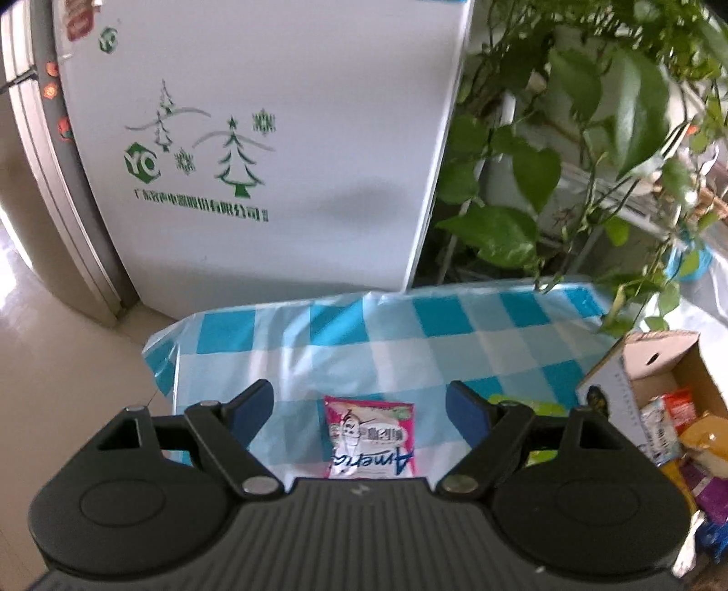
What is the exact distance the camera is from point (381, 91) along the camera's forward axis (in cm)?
21.3

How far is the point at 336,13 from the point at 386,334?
0.917ft

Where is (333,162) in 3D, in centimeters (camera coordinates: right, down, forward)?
(-2.2, -12.1, 27.1)

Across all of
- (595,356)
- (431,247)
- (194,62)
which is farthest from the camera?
(431,247)

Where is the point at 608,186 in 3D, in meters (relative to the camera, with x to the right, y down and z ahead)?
(0.229, -0.110, 0.237)

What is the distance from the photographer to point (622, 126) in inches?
5.38

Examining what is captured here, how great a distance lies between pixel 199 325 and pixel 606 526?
13.48 inches

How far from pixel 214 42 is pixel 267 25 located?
5.5 cm

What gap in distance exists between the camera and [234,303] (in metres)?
0.475

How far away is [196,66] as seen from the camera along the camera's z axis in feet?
0.731

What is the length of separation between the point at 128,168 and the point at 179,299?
258 millimetres

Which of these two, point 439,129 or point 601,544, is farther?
point 439,129

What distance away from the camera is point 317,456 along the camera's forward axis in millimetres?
232

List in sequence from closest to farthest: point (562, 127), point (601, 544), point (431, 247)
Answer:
1. point (601, 544)
2. point (562, 127)
3. point (431, 247)

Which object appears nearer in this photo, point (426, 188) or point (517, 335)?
point (426, 188)

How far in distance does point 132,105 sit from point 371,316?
36.1 cm

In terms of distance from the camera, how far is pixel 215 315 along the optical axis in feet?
1.059

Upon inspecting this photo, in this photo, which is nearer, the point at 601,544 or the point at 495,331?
the point at 601,544

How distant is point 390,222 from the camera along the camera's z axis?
11.84 inches

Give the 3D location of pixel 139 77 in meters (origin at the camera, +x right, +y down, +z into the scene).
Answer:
(-0.231, -0.239, 0.237)

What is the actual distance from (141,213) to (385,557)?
1.659 ft

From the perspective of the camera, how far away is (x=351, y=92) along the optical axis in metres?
0.220

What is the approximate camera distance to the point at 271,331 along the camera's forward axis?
0.312 meters
